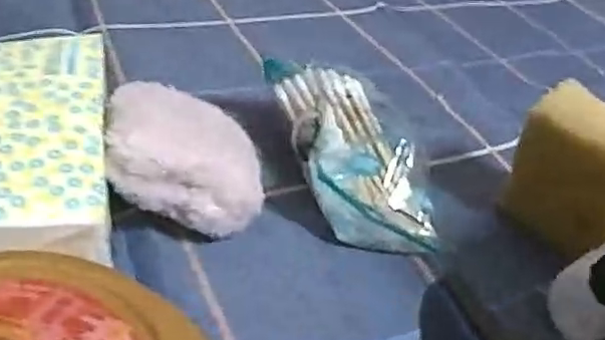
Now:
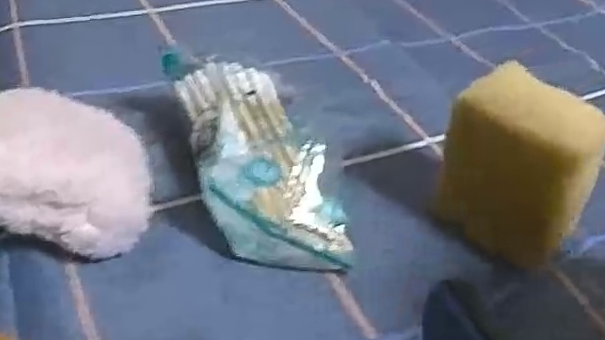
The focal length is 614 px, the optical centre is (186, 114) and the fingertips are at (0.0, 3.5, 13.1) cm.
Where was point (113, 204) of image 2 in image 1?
[235, 188]
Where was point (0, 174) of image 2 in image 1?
[138, 155]
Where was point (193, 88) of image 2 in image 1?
[292, 91]
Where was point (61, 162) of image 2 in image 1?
[192, 148]
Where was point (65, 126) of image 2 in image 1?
[187, 118]
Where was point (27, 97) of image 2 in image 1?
[150, 90]
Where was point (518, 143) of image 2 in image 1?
[578, 149]
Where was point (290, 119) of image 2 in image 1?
[380, 122]
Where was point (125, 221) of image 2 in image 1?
[244, 204]
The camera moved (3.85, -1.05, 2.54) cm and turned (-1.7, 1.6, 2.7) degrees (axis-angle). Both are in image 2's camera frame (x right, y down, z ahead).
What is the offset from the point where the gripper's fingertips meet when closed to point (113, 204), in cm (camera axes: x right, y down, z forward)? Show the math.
Same point in image 1: (235, 188)
Lens distortion: small
Corrected for the turn = (235, 188) rotated by (1.7, -1.6, -2.7) degrees = (221, 167)
Shift in x = 221 - 113 = 108 px
Pixels from centre = 221 - 186 = 35 px
Depth = (focal length * move right - pixels from centre * move ahead) / shift = (614 * 3.85 - 35 * 2.54) / 108 = (2363.9 - 88.9) / 108 = 2275 / 108 = 21.1 cm
Right of the camera = (x - centre x) * depth / focal length = (113 - 186) * 21.1 / 614 = -2.5 cm
Down from the camera = (y - centre y) * depth / focal length = (204 - 114) * 21.1 / 614 = 3.1 cm
Offset = (right, down, depth) - fingertips = (-2.5, 3.1, 21.1) - (0.0, 3.5, 13.1) = (-2.5, -0.4, 8.0) cm
Between the fingers? no
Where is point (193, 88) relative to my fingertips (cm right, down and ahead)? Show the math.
Same point in image 1: (292, 91)
Lens distortion: small
Corrected for the turn = (292, 91) rotated by (1.7, -1.6, -2.7) degrees = (273, 68)
Shift in x = 273 - 193 = 80 px
Pixels from centre = 273 - 186 = 87 px
Depth = (focal length * move right - pixels from centre * move ahead) / shift = (614 * 3.85 - 87 * 2.54) / 80 = (2363.9 - 220.98) / 80 = 2142.92 / 80 = 26.8 cm
Right of the camera = (x - centre x) * depth / focal length = (193 - 186) * 26.8 / 614 = 0.3 cm
Down from the camera = (y - centre y) * depth / focal length = (88 - 114) * 26.8 / 614 = -1.1 cm
Offset = (right, down, depth) - fingertips = (0.3, -1.1, 26.8) - (0.0, 3.5, 13.1) = (0.3, -4.6, 13.7) cm
Between the fingers? no
